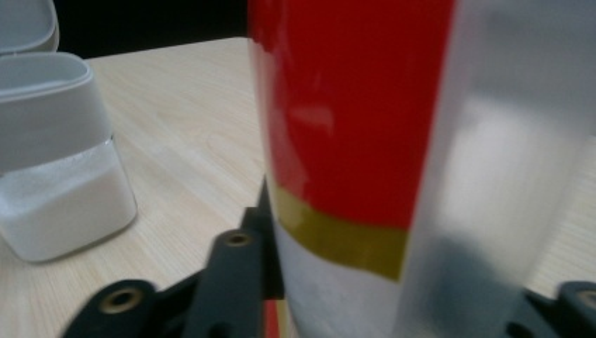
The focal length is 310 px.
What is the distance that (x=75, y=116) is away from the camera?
154 millimetres

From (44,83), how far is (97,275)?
12.1 centimetres

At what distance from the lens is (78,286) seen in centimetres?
17.6

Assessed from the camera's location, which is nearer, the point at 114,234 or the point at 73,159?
the point at 73,159

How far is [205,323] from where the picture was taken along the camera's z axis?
0.048 meters

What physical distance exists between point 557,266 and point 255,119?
302mm

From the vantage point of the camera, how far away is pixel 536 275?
191 mm

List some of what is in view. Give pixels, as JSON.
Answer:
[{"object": "bag", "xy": [352, 141]}]

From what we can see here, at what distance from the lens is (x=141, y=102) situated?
39.8 cm

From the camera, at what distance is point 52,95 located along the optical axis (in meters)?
0.143

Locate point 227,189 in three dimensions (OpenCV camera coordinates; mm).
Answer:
(-58, 17, 253)

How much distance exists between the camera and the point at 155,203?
237mm

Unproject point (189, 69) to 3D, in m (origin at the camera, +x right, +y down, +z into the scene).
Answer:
(-0.181, -0.166, 0.510)

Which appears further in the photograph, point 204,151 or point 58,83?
point 204,151

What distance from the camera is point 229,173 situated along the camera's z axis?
27.1 cm

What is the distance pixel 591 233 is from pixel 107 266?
13.25 inches

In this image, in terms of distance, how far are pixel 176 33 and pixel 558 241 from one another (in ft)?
2.997

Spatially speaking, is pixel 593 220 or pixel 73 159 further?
pixel 593 220
